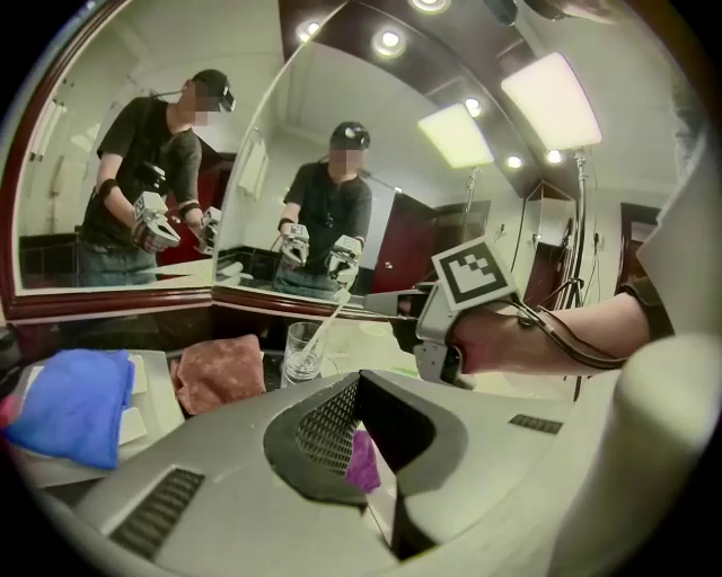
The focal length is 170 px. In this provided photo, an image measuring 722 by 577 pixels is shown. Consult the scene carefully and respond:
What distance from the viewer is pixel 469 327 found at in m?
0.147

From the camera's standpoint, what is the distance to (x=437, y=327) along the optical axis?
15.0cm

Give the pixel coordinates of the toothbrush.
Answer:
(326, 326)

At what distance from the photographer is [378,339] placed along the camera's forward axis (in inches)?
13.95

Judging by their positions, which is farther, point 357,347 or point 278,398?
point 357,347

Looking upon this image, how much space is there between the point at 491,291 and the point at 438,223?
231.2 cm

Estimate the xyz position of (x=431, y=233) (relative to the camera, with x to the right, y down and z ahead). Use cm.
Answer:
(96.4, -69.5, 204.0)

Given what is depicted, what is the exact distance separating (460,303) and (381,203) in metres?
1.992

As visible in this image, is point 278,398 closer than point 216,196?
Yes

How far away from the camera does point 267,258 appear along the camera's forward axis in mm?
1532

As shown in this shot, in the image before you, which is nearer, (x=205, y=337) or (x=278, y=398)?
(x=278, y=398)

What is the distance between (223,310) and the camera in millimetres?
287

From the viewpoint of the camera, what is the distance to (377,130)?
1194 millimetres

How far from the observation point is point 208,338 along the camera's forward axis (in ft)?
0.914

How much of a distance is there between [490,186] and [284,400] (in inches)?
82.91

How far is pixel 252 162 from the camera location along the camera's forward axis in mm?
851

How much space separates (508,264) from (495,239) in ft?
0.886

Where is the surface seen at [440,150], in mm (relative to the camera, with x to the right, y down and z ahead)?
(511, -841, 810)
